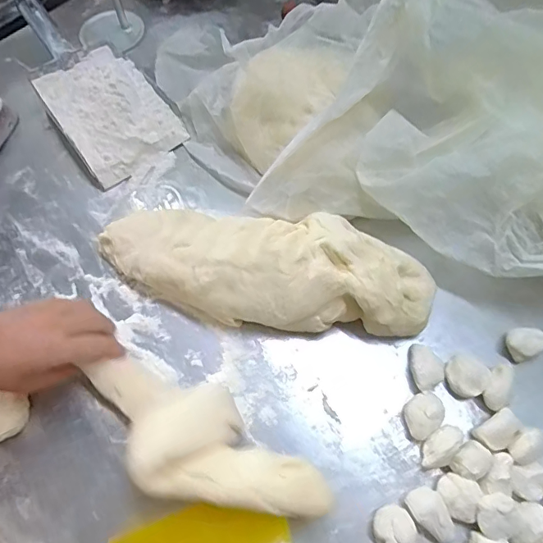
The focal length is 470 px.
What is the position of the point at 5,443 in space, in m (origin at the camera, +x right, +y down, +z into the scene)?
(-0.261, 0.168, 0.456)

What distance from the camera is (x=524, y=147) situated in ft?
1.480

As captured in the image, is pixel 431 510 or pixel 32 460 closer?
pixel 431 510

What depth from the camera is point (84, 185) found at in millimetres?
585

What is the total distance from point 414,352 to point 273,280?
164 mm

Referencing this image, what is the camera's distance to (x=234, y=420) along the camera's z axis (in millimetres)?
428

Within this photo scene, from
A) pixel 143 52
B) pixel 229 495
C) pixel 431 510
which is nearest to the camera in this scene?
pixel 229 495

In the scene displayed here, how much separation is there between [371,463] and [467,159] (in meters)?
0.311

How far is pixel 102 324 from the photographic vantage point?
448mm

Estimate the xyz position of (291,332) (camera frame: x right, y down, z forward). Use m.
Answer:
(0.021, 0.064, 0.490)

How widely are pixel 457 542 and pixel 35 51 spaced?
81.7 cm

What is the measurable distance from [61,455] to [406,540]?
32.6cm

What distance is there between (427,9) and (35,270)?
0.491 metres

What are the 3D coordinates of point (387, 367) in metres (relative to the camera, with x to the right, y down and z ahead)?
(0.121, 0.100, 0.486)

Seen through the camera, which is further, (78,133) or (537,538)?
(78,133)

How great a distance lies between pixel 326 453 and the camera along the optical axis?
0.448m

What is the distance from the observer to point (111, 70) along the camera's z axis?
1.948 feet

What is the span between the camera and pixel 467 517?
408 mm

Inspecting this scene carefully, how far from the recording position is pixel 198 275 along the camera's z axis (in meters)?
0.468

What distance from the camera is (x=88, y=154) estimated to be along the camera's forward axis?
1.894 feet

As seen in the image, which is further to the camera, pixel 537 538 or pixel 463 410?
pixel 463 410

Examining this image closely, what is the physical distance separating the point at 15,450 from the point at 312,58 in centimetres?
53.5

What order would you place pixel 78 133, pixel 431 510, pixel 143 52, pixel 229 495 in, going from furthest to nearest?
pixel 143 52 > pixel 78 133 > pixel 431 510 > pixel 229 495
